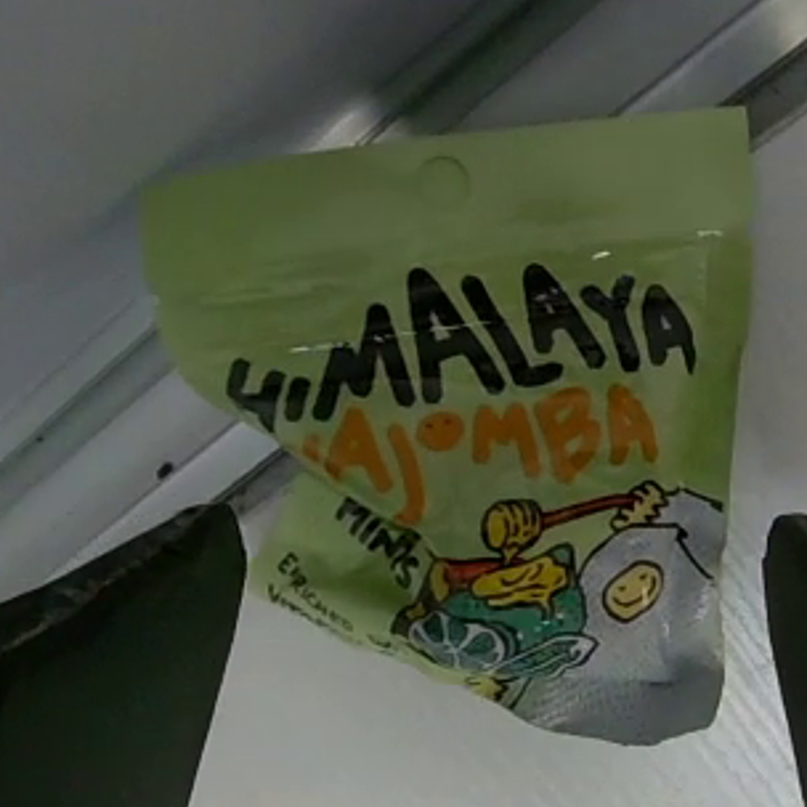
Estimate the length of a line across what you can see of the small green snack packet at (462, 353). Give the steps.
Actual size ≈ 8.4 cm
Edge pixels: (440, 139), (498, 702)
Size in pixels = √((498 − 440)² + (702 − 139)²) = 566 px
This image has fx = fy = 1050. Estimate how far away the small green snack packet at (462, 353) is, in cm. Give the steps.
Distance from the camera = focal length × actual size / size in pixels = 1050 × 8.4 / 566 = 15.6 cm
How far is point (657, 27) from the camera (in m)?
0.146
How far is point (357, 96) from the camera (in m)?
0.157
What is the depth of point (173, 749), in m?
0.124
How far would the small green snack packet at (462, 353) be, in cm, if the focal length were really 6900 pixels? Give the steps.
Distance from the camera = focal length × actual size / size in pixels = 6900 × 8.4 / 566 = 102.4 cm
